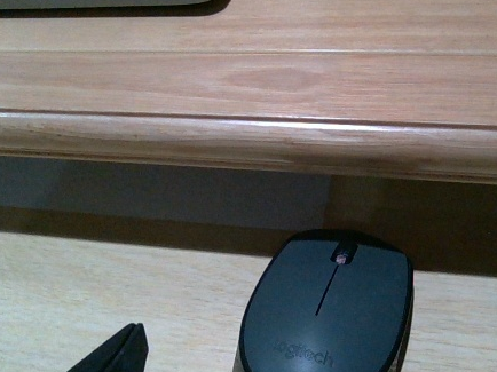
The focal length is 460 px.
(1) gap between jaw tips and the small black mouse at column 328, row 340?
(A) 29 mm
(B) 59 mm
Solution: B
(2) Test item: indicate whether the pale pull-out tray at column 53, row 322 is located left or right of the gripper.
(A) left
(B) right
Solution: A
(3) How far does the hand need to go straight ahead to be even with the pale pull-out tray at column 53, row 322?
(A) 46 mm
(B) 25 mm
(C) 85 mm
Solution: C
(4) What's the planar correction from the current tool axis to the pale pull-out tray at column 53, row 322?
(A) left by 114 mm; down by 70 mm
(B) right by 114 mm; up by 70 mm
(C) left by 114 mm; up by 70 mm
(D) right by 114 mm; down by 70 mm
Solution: A
